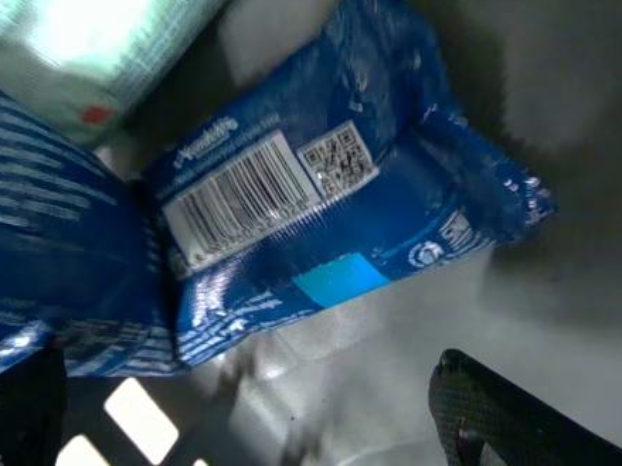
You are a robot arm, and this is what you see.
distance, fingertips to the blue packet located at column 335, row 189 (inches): 1.7
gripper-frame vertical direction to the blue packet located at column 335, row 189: up
